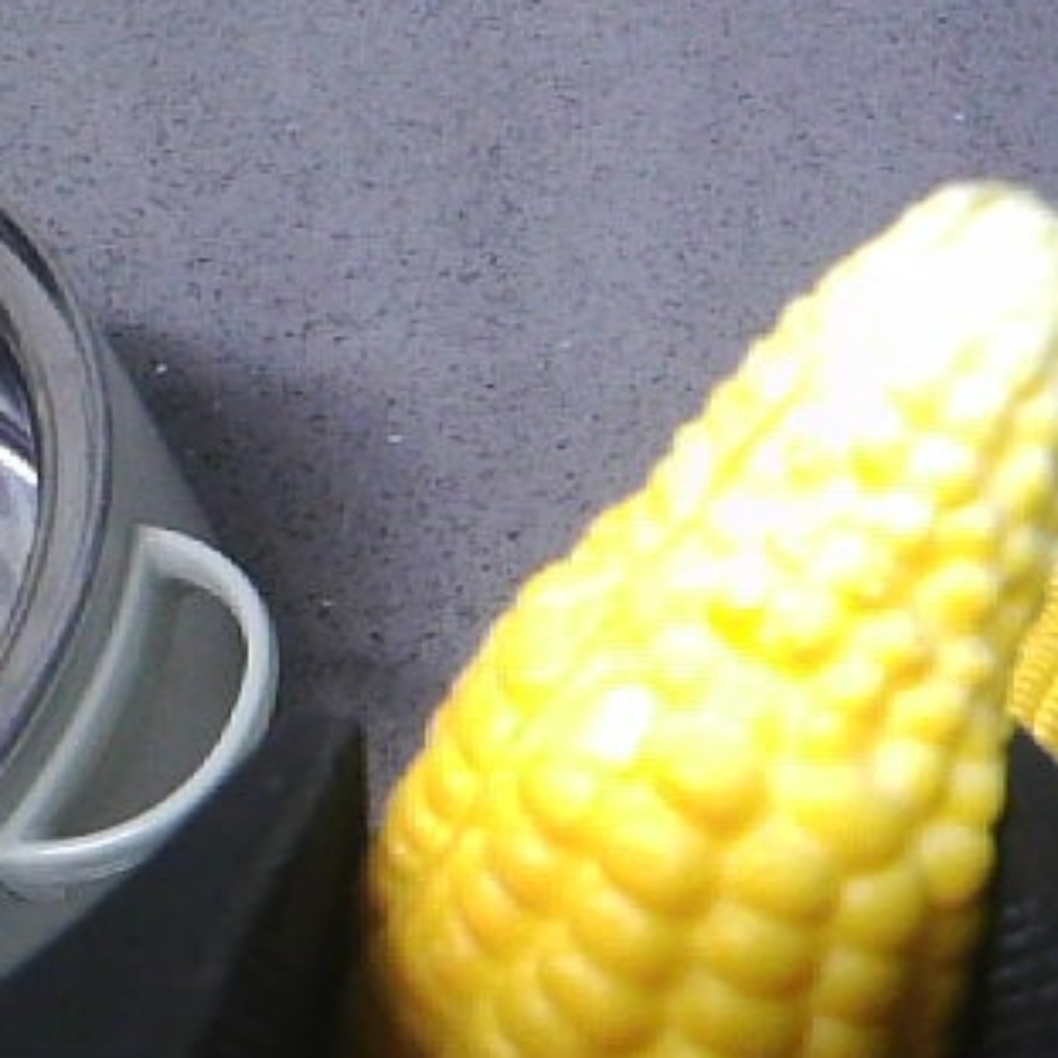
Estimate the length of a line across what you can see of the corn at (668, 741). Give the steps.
Real size ~ 3.5 cm
Endpoints: (454, 693), (995, 815)
Size in pixels = sqrt((995 - 454)**2 + (815 - 693)**2) = 555 px
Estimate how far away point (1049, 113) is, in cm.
57.6
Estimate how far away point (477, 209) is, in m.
0.56
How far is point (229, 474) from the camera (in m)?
0.50
